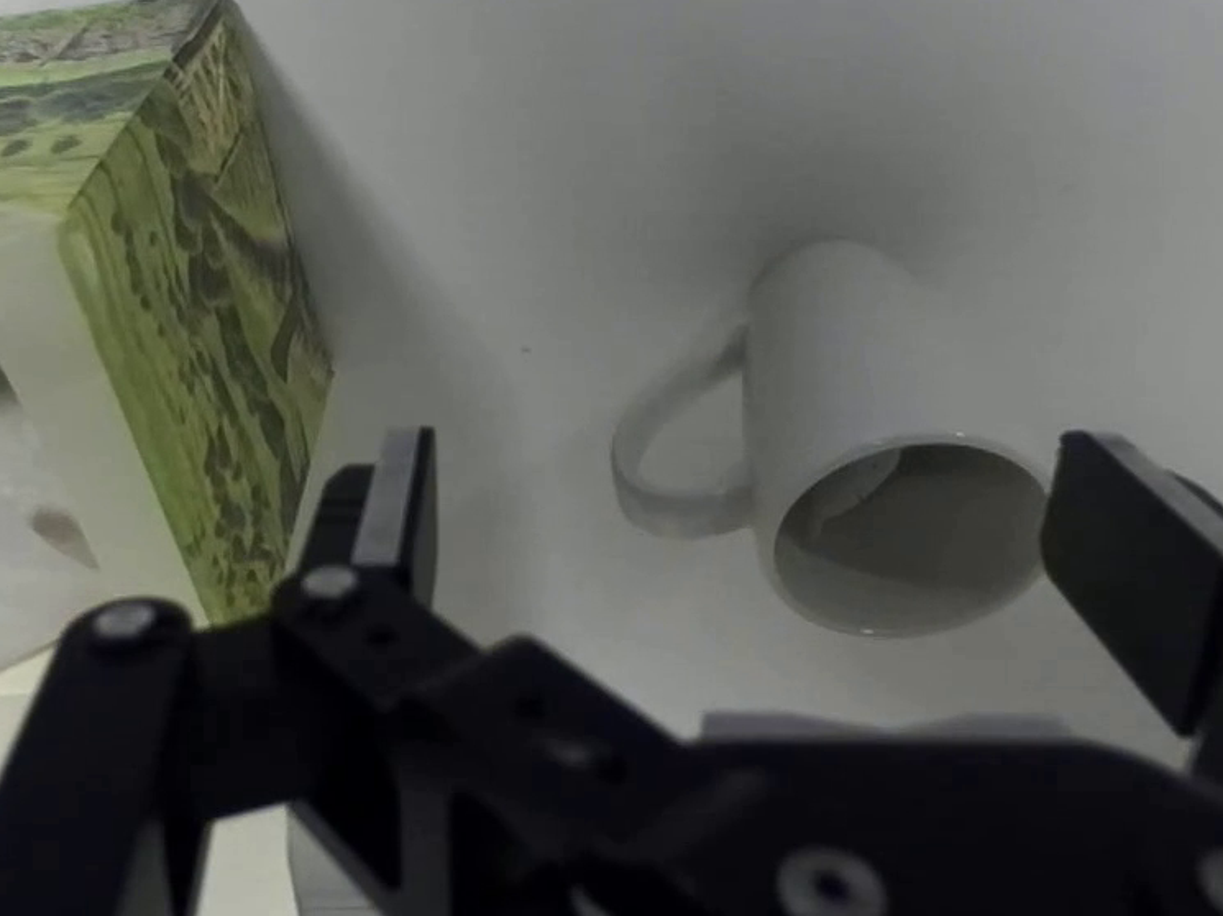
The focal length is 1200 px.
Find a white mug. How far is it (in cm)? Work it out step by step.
Position in the image: (893, 485)
Edge pixels: (719, 343), (987, 611)
Apparent span = sqrt((987 - 719)^2 + (611 - 343)^2) = 379 px
Physical span ≈ 10.5 cm
Depth = focal length * physical span / apparent span = 1200 * 10.5 / 379 = 33.2 cm
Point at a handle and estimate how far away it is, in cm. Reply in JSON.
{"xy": [682, 514], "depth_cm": 29.0}
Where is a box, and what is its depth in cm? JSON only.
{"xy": [2, 173], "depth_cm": 22.7}
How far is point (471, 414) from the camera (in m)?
0.39
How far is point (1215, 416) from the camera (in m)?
0.39
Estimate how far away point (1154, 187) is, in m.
0.34
